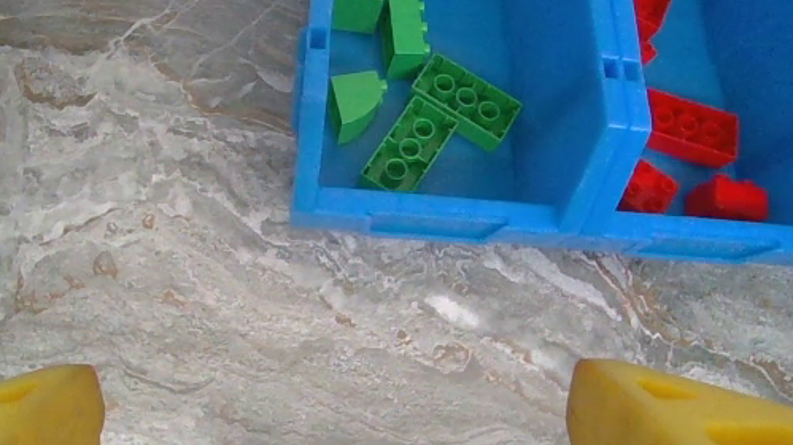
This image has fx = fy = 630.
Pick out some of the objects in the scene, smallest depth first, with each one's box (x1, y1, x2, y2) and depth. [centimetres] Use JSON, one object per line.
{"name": "red toy brick", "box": [685, 173, 769, 222], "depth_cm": 36.6}
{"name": "green toy brick", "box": [331, 70, 388, 145], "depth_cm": 36.7}
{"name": "red toy brick", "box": [618, 159, 679, 215], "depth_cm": 37.6}
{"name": "green toy brick", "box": [361, 97, 458, 192], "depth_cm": 38.5}
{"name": "red toy brick", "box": [648, 87, 739, 167], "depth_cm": 39.1}
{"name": "green toy brick", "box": [412, 54, 521, 151], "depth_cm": 39.5}

